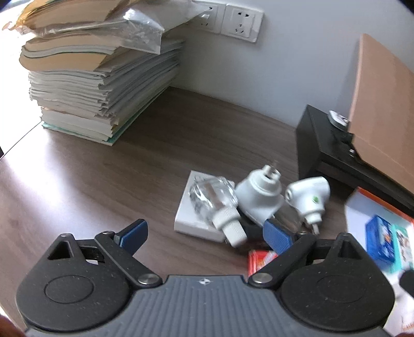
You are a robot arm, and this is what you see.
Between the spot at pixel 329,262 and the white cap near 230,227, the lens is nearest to the spot at pixel 329,262.
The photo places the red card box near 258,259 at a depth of 7.5 inches.
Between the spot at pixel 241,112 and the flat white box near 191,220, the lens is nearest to the flat white box near 191,220.
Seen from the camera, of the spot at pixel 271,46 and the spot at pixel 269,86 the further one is the spot at pixel 269,86.
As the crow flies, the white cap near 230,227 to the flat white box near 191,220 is 1.7 inches.
